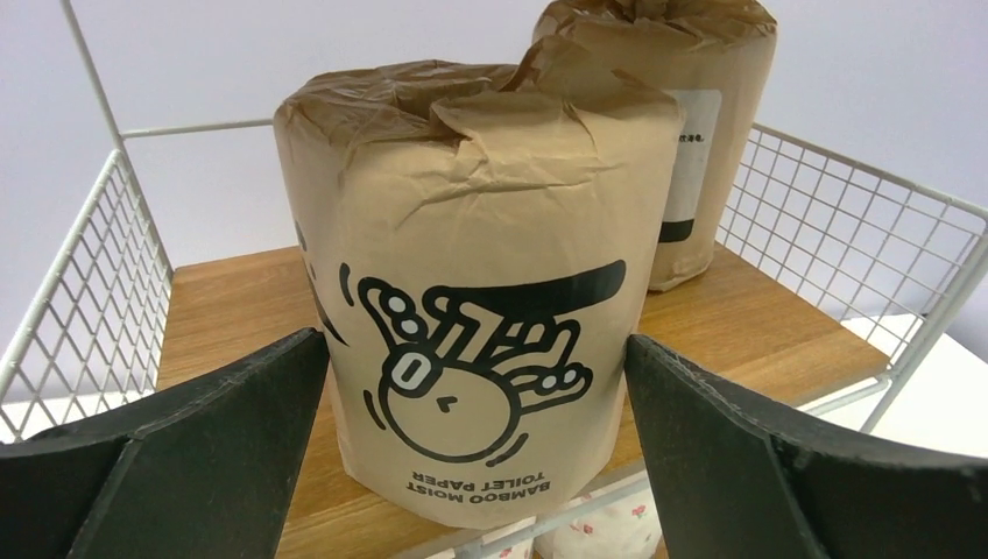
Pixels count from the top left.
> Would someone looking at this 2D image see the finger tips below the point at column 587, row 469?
no
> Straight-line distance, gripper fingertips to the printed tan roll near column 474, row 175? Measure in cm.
7.3 centimetres
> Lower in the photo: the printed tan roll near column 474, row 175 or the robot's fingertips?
the robot's fingertips
